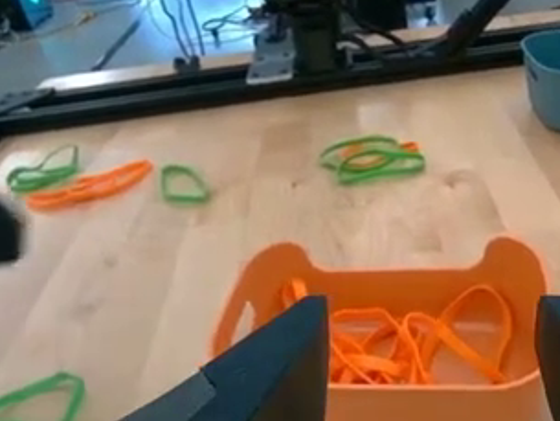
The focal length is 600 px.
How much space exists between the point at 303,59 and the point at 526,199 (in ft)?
1.072

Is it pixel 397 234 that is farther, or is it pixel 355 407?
pixel 397 234

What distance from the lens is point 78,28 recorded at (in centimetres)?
457.6

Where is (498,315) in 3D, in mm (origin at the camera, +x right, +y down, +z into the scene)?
(120, 57, 310)

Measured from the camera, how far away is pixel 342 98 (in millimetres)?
631

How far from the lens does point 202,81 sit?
0.704 meters

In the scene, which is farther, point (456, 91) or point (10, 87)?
point (10, 87)

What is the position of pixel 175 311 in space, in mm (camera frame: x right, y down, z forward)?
(-65, 65, 398)

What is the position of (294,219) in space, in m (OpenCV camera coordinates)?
(0.013, 0.007, 0.458)

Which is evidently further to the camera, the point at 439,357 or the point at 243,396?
the point at 439,357

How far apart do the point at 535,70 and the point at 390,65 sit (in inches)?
7.57

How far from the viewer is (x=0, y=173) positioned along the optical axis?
62.8 centimetres

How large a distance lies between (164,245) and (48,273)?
0.084m

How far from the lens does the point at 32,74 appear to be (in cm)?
376.2

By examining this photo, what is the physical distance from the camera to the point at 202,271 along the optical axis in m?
0.428

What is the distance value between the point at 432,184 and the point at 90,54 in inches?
148.87

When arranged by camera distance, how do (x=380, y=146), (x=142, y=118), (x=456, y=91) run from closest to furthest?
(x=380, y=146)
(x=456, y=91)
(x=142, y=118)

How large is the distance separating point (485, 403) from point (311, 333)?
17.0cm

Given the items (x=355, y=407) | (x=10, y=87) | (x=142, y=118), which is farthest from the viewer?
(x=10, y=87)

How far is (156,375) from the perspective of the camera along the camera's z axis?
353 millimetres

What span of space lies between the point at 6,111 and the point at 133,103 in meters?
0.150

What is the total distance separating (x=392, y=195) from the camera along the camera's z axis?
459 mm

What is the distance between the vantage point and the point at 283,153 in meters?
0.552
